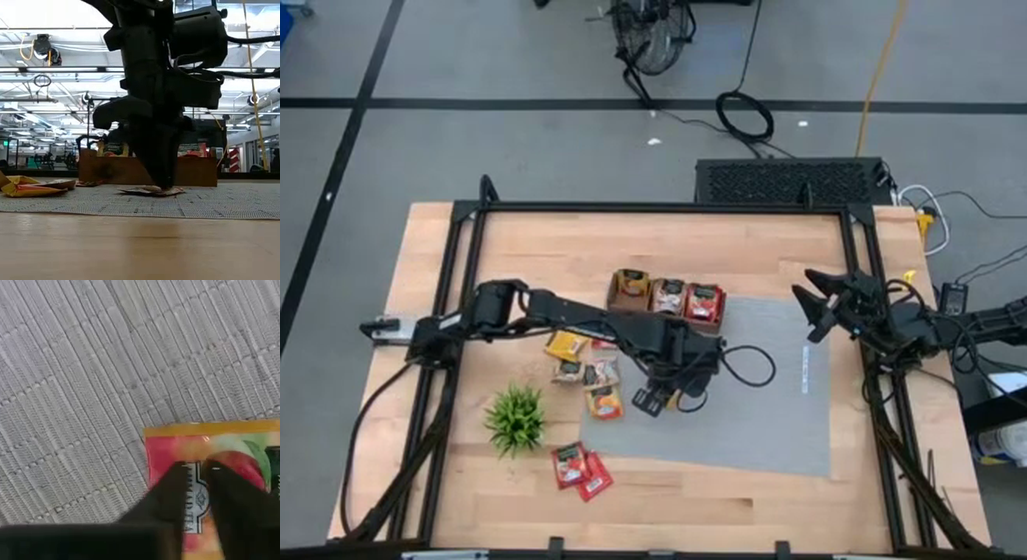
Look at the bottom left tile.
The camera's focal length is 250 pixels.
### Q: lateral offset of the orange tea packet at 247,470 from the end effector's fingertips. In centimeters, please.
It's 2.1 cm to the right.

